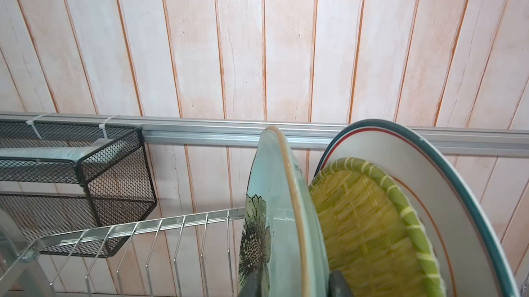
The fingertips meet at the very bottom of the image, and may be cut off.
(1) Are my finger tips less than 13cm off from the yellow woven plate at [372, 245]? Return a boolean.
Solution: true
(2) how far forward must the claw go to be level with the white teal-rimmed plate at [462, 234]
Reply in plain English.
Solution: Only counting the approach direction, the white teal-rimmed plate at [462, 234] is forward of the fingertip plane by 1.2cm.
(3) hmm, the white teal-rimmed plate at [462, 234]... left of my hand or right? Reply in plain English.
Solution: To grasp the white teal-rimmed plate at [462, 234], the jaws have to slide right.
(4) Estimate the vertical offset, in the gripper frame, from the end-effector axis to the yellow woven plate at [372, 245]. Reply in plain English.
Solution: The TCP, moving up or down in the end effector's frame to center on the yellow woven plate at [372, 245], needs to go 2.7cm down.
